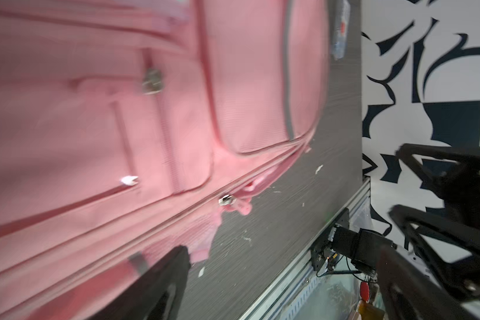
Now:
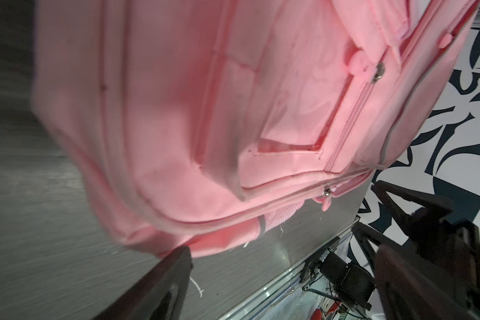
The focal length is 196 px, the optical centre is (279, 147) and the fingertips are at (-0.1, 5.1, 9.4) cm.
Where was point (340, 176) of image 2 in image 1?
[241, 176]
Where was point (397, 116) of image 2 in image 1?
[283, 85]
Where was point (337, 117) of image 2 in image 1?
[133, 143]
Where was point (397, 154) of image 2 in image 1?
[311, 121]
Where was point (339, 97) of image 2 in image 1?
[117, 127]
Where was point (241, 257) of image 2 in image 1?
[203, 285]
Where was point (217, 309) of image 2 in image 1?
out of view
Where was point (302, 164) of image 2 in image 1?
[105, 213]
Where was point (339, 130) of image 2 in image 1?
[155, 151]
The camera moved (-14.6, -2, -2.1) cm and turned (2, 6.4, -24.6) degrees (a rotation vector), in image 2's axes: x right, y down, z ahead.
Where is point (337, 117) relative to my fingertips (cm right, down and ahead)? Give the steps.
In image 1: (133, 143)
Lens distortion: small
Without the rotation = (133, 143) rotated by (-2, -6.4, 24.6) degrees = (113, 79)
Disparity in x = 113 - 337 = -224 px
Pixels from centre = 113 - 279 = -166 px
Depth = (focal length × move right - pixels from centre × move ahead) / disparity = (196 × (-14.6) - (-166) × (-2.1)) / (-224) = (-2861.6 - 348.6) / (-224) = -3210.2 / (-224) = 14.3 cm
Right of the camera ≈ 4.2 cm
Down from the camera ≈ -2.0 cm
Offset = (right, down, depth) - fingertips = (4.2, -2.0, 14.3) - (-0.1, 5.1, 9.4) = (4.3, -7.1, 4.9) cm
Between the fingers? no
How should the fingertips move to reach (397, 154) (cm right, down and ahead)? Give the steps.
In image 1: (311, 121)
Lens distortion: small
Without the rotation = (311, 121) rotated by (-2, -6.4, 24.6) degrees = (296, 139)
Disparity in x = 296 - 397 = -101 px
Pixels from centre = 296 - 279 = 17 px
Depth = (focal length × move right - pixels from centre × move ahead) / disparity = (196 × (-14.6) - 17 × (-2.1)) / (-101) = (-2861.6 - (-35.7)) / (-101) = -2825.9 / (-101) = 28.0 cm
Right of the camera = (x - centre x) × depth / focal length = (397 - 279) × 28.0 / 196 = 16.9 cm
Down from the camera = (y - centre y) × depth / focal length = (154 - 147) × 28.0 / 196 = 1.0 cm
Offset = (right, down, depth) - fingertips = (16.9, 1.0, 28.0) - (-0.1, 5.1, 9.4) = (17.0, -4.1, 18.6) cm
Between the fingers? no
